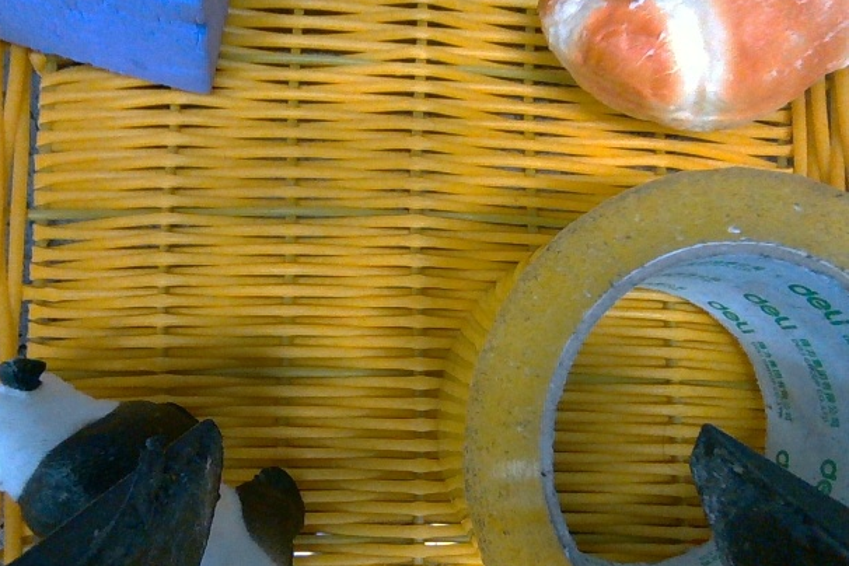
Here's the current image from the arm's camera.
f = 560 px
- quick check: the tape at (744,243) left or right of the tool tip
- The tape at (744,243)? right.
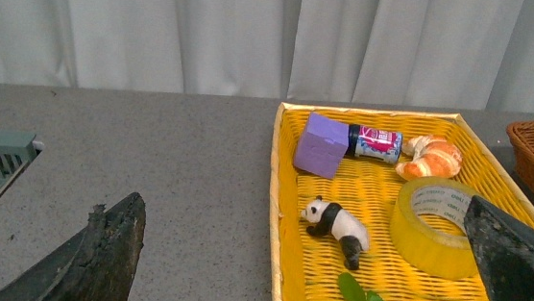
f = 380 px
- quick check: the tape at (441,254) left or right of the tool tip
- The tape at (441,254)? right.
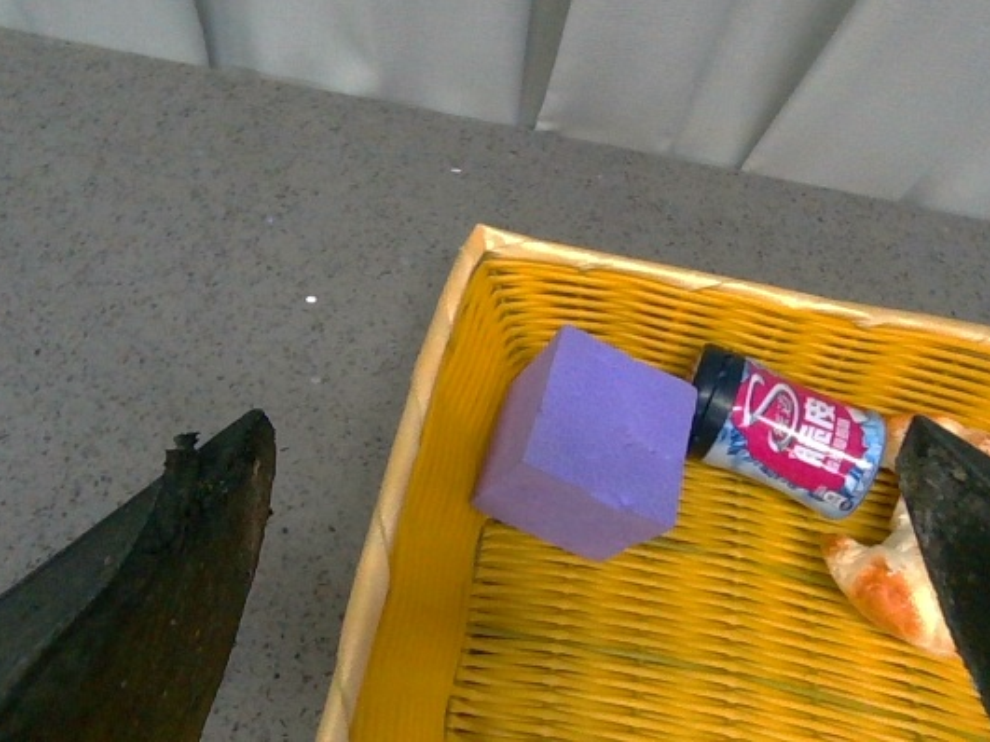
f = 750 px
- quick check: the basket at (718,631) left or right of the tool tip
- The basket at (718,631)? right.
